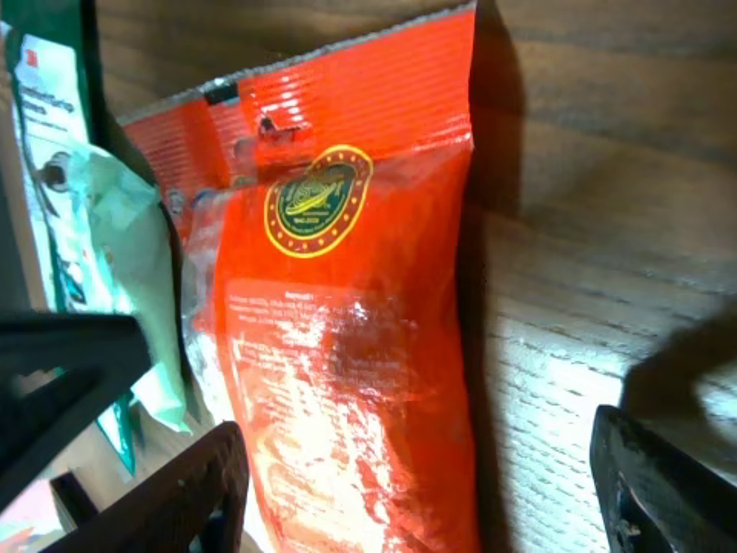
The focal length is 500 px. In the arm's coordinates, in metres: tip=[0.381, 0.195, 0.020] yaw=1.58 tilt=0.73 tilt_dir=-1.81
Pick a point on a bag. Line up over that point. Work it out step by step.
Bag: at (321, 306)
Spot straight below the gripper: (468, 414)
Offset right in the picture ≈ -0.026 m
Offset up in the picture ≈ 0.024 m
Picture right, in the arm's axes = (cos(yaw), sin(yaw)) = (cos(1.58), sin(1.58)) = (-0.009, 1.000)
Picture up, in the arm's axes = (-sin(yaw), cos(yaw)) = (-1.000, -0.009)
Move = offset right * picture right + offset up * picture up = -0.026 * (-0.009, 1.000) + 0.024 * (-1.000, -0.009) = (-0.024, -0.026) m
Target = tip + move = (0.381, 0.195) + (-0.024, -0.026) = (0.357, 0.169) m
Length of the move = sqrt((-0.024)^2 + (-0.026)^2) = 0.035 m
Already lined up (within 0.02 m)? 0.035 >= 0.02, so no
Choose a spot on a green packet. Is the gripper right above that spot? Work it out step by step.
Green packet: at (99, 225)
Spot straight below the gripper: (468, 414)
Offset right in the picture ≈ -0.168 m
Offset up in the picture ≈ 0.026 m
Picture right, in the arm's axes = (cos(yaw), sin(yaw)) = (cos(1.58), sin(1.58)) = (-0.009, 1.000)
Picture up, in the arm's axes = (-sin(yaw), cos(yaw)) = (-1.000, -0.009)
Move = offset right * picture right + offset up * picture up = -0.168 * (-0.009, 1.000) + 0.026 * (-1.000, -0.009) = (-0.024, -0.168) m
Target = tip + move = (0.381, 0.195) + (-0.024, -0.168) = (0.357, 0.027) m
Length of the move = sqrt((-0.024)^2 + (-0.168)^2) = 0.170 m
Lined up (within 0.02 m)? 0.170 >= 0.02, so no
